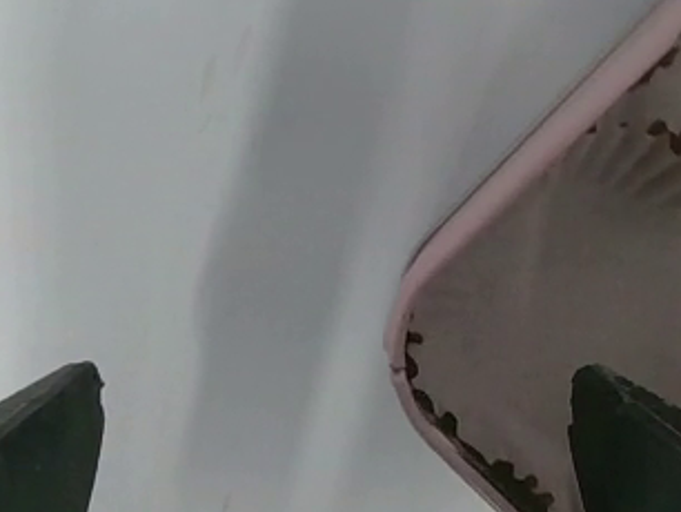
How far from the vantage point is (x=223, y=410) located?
198mm

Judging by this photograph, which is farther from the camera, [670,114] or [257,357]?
[257,357]

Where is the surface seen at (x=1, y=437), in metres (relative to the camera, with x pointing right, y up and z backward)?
(-0.042, -0.022, -0.105)

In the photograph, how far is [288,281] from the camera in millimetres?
194

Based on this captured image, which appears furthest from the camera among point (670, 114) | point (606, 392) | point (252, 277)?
point (252, 277)

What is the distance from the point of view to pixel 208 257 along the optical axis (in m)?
0.20

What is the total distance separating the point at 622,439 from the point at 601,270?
0.06 metres

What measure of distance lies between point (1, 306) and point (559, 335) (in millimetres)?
126

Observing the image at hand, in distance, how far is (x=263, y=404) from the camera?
0.20 meters

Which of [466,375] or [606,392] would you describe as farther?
[466,375]

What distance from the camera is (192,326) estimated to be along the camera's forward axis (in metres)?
0.20

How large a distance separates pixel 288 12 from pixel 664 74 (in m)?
0.08

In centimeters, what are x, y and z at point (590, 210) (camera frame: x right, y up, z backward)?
(5.1, 0.9, -17.8)

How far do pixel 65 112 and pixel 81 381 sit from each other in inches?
3.24

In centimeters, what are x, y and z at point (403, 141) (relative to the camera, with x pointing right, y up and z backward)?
(1.4, 2.5, -19.0)

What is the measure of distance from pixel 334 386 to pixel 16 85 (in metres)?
0.10

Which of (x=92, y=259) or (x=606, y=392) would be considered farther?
(x=92, y=259)

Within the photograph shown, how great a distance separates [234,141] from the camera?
19.3 centimetres

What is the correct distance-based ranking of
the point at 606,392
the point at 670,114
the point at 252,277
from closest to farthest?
the point at 606,392 < the point at 670,114 < the point at 252,277

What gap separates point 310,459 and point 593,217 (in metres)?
0.08

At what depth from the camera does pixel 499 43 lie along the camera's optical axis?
0.19 metres

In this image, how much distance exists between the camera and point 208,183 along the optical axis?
0.20 meters

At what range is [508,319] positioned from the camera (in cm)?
18.2
